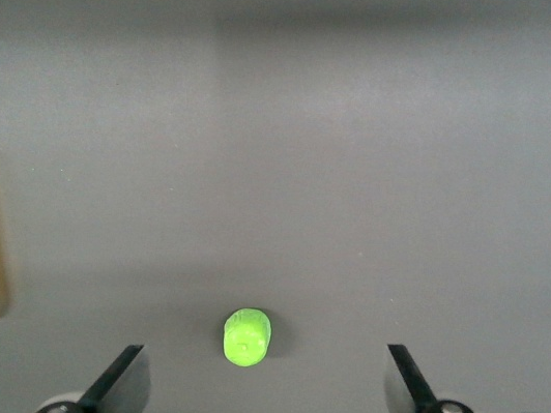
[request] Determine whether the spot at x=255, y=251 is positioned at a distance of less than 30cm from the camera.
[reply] Nope
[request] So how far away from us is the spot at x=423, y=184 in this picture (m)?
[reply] 0.571m
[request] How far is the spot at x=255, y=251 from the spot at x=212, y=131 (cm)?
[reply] 18.3cm
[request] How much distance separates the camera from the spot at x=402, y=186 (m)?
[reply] 0.572m
